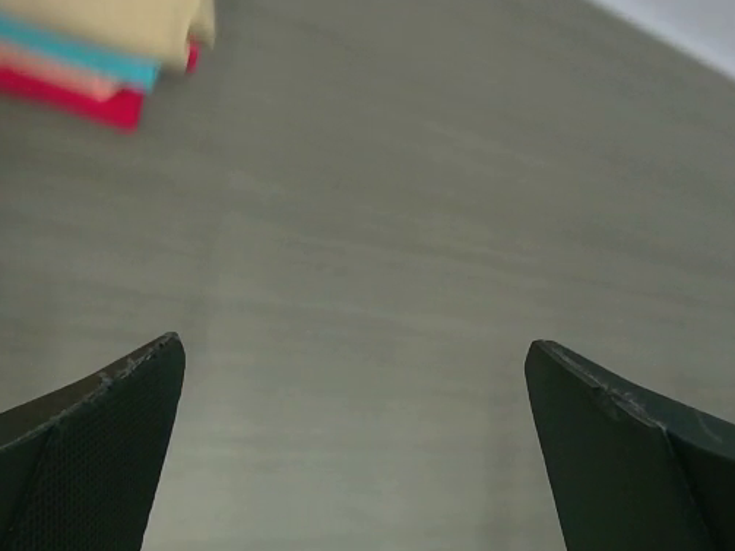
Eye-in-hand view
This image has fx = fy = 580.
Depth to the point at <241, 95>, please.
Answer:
41.8 cm
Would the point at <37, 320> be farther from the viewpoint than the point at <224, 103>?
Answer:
No
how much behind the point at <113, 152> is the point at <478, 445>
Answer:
9.6 cm
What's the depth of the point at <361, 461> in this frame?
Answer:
42.0 cm
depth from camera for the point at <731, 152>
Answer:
69.9 cm
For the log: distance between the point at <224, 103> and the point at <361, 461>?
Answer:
27.8 cm
